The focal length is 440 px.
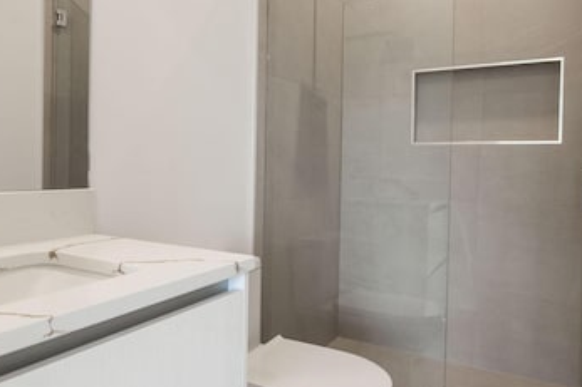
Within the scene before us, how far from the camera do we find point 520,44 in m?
2.23

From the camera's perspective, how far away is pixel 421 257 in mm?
2063

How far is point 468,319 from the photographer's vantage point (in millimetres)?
2402

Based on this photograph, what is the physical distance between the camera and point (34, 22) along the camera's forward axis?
108 cm

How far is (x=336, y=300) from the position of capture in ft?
7.32

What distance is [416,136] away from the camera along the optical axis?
2.15 m

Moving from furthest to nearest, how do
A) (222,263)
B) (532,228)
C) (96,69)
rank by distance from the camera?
(532,228) → (96,69) → (222,263)

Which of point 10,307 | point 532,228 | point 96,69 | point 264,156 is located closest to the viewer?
point 10,307

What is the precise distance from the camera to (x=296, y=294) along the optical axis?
6.77 ft

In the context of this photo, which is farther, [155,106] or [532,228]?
[532,228]

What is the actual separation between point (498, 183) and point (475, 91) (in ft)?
1.59

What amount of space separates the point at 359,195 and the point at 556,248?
3.11ft

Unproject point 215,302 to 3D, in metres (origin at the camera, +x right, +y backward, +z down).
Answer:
(-0.15, -0.86, 0.21)

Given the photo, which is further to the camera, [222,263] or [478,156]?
[478,156]

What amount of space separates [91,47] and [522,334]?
2306 mm

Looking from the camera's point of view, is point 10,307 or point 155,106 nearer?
point 10,307

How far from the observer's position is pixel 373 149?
2169mm

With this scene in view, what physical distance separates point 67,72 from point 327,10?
4.29 ft

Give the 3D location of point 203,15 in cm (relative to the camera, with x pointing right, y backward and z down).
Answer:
(-33, -157, -67)

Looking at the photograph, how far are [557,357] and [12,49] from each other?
2.57m

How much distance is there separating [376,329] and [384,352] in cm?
11

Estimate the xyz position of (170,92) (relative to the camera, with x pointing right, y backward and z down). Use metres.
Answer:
(-0.42, -1.44, -0.35)

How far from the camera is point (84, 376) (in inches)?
23.3
